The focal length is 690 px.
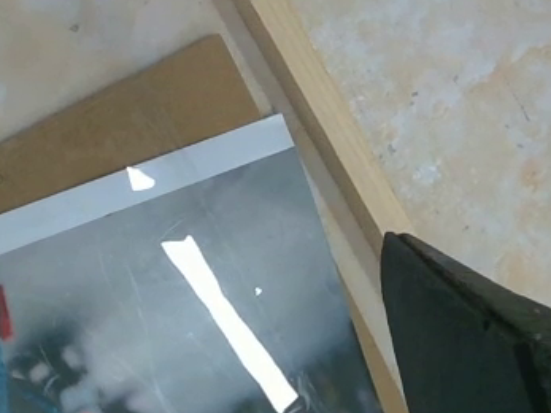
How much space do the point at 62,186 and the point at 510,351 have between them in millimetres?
228

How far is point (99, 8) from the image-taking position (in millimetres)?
286

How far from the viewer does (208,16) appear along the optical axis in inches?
11.82

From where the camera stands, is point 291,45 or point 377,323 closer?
point 291,45

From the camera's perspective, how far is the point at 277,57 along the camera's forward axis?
30.8 cm

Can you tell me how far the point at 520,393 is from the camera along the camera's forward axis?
93 millimetres

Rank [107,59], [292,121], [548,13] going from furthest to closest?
1. [548,13]
2. [292,121]
3. [107,59]

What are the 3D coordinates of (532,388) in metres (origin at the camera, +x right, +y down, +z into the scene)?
(0.031, 0.022, 0.090)

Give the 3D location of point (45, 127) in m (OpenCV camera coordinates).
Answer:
(-0.098, -0.033, 0.281)

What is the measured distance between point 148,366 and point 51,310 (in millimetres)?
49

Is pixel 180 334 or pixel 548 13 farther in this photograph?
pixel 548 13

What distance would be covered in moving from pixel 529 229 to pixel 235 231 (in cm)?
14.8

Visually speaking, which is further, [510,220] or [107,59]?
[510,220]

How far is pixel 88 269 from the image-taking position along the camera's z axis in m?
0.29

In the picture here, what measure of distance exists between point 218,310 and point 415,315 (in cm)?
18.8

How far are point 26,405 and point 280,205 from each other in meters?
0.14

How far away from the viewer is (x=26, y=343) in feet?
0.94

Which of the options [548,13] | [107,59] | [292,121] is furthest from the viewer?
[548,13]

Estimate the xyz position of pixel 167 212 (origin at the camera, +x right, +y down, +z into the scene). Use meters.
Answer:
(-0.048, 0.002, 0.299)

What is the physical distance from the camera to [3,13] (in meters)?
0.27

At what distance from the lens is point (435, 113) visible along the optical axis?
0.34 metres

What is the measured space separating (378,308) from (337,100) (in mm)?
100

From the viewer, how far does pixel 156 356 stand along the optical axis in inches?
11.98
